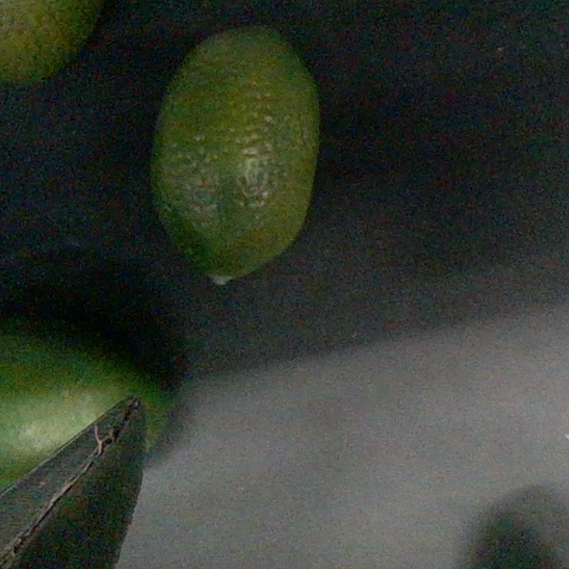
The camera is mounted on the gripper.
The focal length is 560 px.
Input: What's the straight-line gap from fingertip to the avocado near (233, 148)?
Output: About 93 mm.
